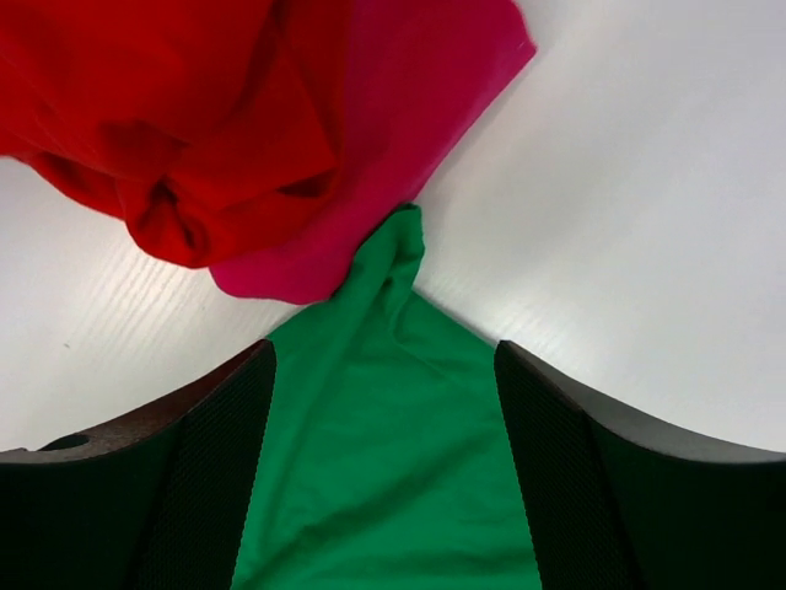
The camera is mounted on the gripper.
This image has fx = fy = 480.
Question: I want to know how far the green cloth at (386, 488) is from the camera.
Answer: The camera is 11.0 in from the green cloth.

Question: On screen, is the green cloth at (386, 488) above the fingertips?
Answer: No.

